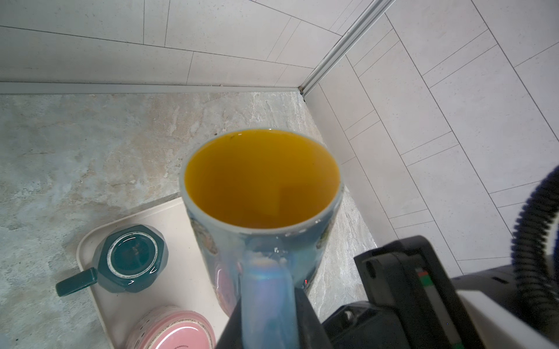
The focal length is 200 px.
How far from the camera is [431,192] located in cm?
59.0

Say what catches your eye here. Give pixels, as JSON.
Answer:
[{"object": "mug", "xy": [260, 181]}]

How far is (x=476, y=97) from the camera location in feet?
1.57

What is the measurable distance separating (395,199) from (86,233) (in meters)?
0.80

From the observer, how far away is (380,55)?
58.9 cm

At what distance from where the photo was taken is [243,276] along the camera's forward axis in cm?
7.5

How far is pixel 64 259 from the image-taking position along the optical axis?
270 millimetres

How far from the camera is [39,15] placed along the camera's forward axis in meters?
0.27

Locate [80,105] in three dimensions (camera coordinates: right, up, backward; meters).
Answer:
(-0.331, 0.133, -0.340)

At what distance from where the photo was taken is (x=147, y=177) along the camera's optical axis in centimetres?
36.0

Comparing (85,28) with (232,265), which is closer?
(232,265)

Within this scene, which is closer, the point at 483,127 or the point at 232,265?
the point at 232,265

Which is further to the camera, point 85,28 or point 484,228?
point 484,228

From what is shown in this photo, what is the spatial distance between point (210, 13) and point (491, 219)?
32.10 inches

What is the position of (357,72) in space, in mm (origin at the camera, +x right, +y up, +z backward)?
(290, 350, -645)

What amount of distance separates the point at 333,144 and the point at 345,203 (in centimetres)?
23.8

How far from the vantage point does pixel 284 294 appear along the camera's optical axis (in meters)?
0.07

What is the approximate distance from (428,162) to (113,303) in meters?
0.79
